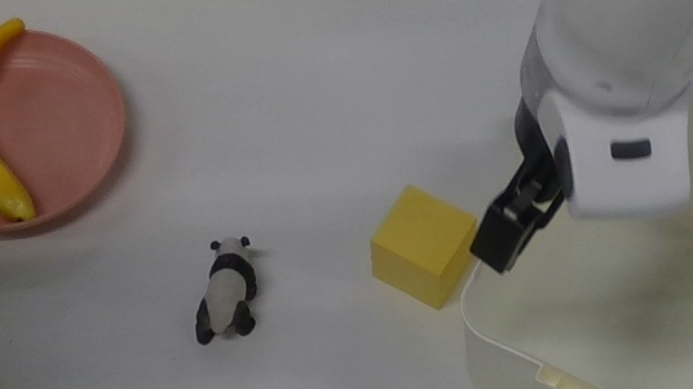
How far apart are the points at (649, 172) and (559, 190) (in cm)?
12.5
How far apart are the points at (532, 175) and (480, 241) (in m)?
0.06
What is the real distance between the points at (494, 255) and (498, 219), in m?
0.04
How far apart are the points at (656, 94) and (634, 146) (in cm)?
3.0
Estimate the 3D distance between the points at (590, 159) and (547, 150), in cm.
6.9
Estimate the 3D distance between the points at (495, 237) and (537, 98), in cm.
11.3
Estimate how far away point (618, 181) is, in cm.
59.4
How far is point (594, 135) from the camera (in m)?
0.59
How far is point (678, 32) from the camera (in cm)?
52.0
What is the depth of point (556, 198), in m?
0.72
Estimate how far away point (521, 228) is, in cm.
68.7
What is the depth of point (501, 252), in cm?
71.5
